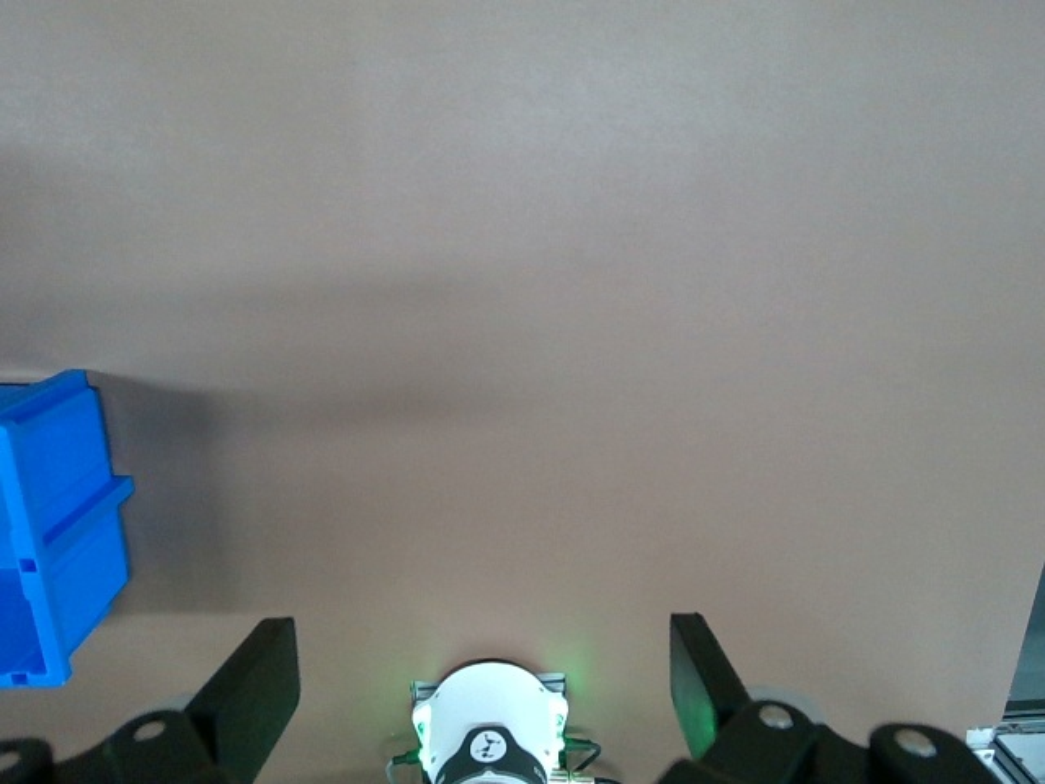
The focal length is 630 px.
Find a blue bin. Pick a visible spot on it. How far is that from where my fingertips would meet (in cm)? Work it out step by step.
Where the fingertips would meet: at (484, 624), depth ≈ 16.4 cm
Blue bin: at (62, 554), depth ≈ 54.8 cm
Ahead = object depth - fingertip depth = 54.8 - 16.4 = 38.4 cm
Right of the fingertips ≈ -39.5 cm
Down from the fingertips ≈ 8.0 cm
Distance = sqrt(ahead^2 + right^2 + down^2) = sqrt(38.4^2 + (-39.5)^2 + 8.0^2) = 55.7 cm
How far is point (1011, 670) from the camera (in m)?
0.800
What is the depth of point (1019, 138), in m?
0.595
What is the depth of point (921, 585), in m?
0.752
